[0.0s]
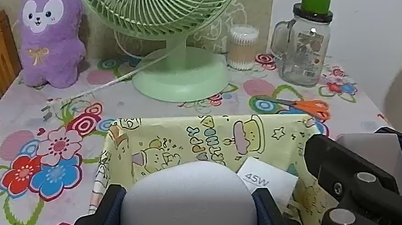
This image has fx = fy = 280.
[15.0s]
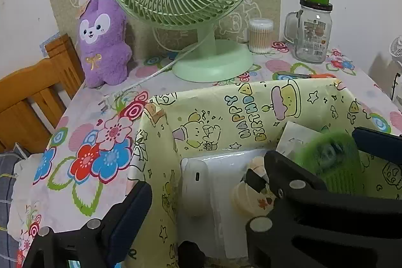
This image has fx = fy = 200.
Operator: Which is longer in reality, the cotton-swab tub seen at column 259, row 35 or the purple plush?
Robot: The purple plush.
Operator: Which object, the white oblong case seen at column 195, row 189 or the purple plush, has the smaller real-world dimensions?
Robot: The white oblong case.
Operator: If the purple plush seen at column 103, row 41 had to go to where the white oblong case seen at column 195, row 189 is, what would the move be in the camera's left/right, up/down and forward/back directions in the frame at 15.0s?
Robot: 8.7 in to the right, 9.2 in down, 6.6 in back.
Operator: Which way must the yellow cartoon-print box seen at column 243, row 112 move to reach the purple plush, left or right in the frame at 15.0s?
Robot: Left.
